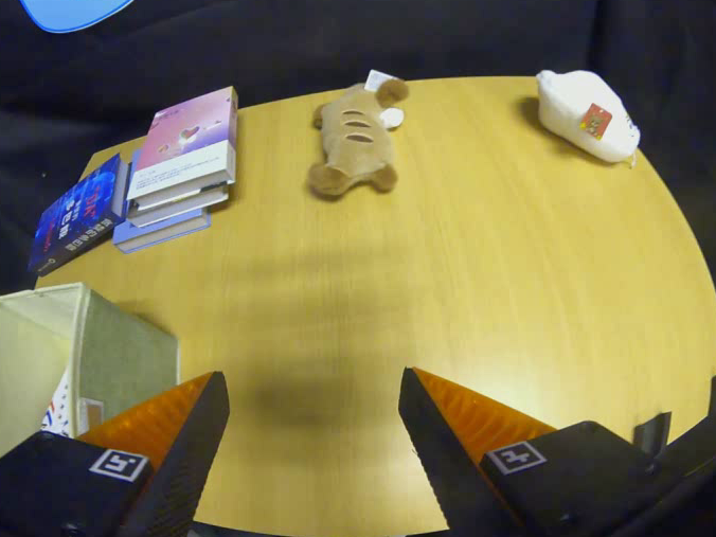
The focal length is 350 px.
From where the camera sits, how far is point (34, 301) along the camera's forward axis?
0.836 feet

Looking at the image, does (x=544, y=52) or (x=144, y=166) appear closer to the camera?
(x=144, y=166)

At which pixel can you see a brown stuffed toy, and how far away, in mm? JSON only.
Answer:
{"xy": [354, 141], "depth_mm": 435}

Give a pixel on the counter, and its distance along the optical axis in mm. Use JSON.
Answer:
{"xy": [477, 272], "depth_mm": 379}

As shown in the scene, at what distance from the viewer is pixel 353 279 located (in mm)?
403

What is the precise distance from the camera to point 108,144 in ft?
2.305

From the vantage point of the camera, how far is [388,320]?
1.222ft

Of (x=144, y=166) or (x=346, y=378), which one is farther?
(x=144, y=166)

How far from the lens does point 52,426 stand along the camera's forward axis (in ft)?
0.870

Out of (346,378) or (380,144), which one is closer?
(346,378)

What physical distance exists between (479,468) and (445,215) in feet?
1.243

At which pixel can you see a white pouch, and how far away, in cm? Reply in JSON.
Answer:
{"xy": [588, 115], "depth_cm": 36.9}

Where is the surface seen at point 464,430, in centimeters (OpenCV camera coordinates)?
(3.7, 6.2, 10.0)

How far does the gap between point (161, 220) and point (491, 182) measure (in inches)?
18.78

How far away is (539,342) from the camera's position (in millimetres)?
328

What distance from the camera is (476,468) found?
78 millimetres

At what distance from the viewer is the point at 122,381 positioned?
0.261m

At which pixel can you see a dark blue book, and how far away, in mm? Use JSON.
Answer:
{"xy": [77, 215], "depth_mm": 461}

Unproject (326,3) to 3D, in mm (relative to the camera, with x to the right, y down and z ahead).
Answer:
(-37, -556, 458)

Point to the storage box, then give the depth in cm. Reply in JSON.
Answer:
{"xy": [77, 368], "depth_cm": 20.9}

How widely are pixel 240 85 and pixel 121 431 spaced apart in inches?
29.92

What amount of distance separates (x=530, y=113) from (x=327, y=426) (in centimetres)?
62.3
